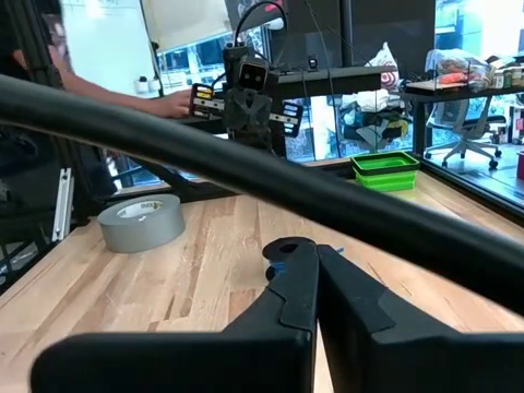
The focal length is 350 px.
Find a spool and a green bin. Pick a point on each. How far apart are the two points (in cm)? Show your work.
Spool: pixel (141, 223), depth ≈ 54.3 cm
Green bin: pixel (383, 169), depth ≈ 67.2 cm
Difference in the image plane ≈ 42.2 cm
Depth difference = 67.2 - 54.3 = 12.9 cm
Total distance = √(difference in the image plane² + depth difference²) = √(42.2² + 12.9²) = 44.1 cm
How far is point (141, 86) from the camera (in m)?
3.016
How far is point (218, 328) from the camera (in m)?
0.362
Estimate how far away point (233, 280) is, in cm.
44.3
